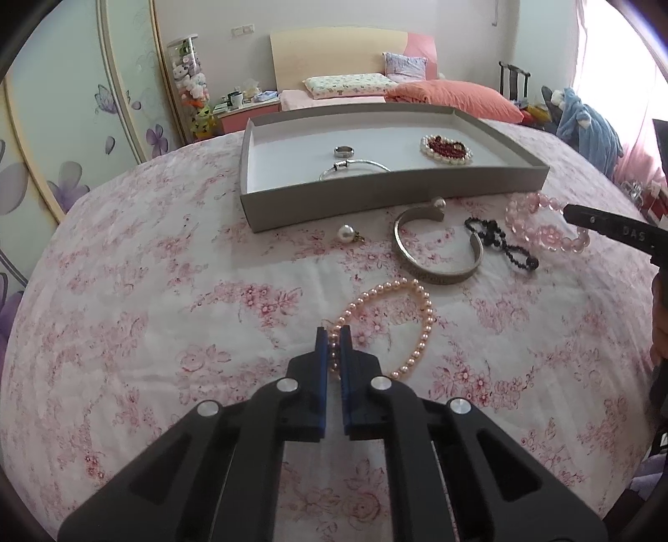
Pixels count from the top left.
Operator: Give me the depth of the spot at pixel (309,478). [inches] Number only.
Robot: 3.4
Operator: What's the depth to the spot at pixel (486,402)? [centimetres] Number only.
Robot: 10.3
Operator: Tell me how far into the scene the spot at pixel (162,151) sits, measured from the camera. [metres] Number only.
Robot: 1.364
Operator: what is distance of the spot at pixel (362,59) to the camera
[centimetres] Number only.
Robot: 161.7
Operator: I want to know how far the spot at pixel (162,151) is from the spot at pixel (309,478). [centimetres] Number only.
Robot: 199.0
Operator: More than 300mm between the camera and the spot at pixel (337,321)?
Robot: No
